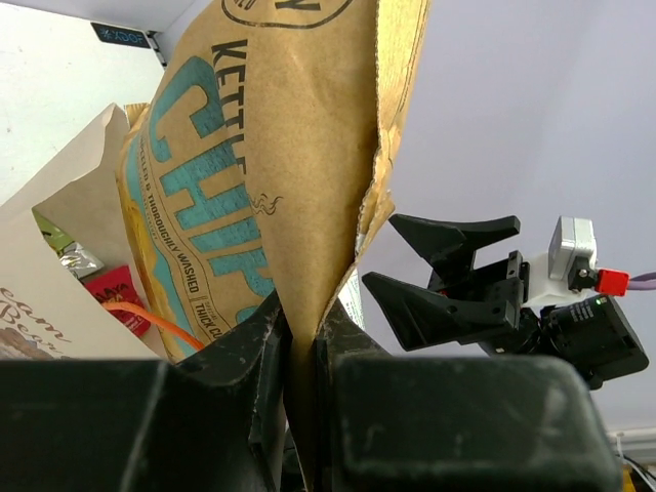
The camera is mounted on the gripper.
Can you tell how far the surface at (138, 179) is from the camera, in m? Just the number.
0.173
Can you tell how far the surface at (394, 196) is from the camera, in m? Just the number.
0.718
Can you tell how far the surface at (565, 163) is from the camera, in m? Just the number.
0.599
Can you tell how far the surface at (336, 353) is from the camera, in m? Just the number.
0.084
